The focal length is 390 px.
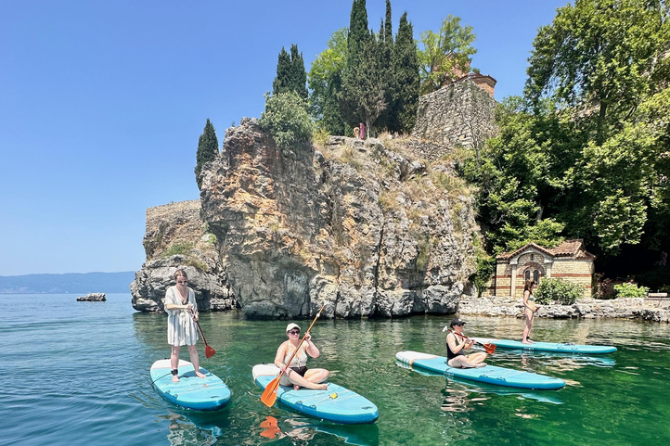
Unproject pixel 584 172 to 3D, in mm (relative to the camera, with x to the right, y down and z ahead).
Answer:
(17872, -3616, 27808)

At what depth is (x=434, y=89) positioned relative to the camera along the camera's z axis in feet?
137

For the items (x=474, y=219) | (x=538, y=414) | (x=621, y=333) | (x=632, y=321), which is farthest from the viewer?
(x=474, y=219)

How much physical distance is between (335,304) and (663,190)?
24.3 metres

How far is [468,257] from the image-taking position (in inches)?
1148

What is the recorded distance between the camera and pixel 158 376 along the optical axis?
9450 mm

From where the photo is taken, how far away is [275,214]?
24.4m

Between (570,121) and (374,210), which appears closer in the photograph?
(374,210)

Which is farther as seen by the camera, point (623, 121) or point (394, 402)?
point (623, 121)

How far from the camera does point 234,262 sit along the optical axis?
25.7 m

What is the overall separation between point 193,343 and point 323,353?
6009 millimetres

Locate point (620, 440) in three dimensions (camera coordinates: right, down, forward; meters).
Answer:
(4.88, 3.73, 6.70)

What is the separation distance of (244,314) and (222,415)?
19139 millimetres

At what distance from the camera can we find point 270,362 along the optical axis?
12454 mm

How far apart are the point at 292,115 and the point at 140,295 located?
20.6 m

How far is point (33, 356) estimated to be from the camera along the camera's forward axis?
14.5 meters

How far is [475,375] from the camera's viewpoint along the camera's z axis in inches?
382

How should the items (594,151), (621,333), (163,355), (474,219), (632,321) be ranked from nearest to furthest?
(163,355) < (621,333) < (632,321) < (594,151) < (474,219)

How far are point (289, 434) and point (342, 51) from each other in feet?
143

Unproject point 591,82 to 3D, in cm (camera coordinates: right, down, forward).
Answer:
(1844, -1016, 2777)

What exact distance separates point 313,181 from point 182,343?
57.1ft

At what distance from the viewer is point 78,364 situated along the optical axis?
1293 centimetres
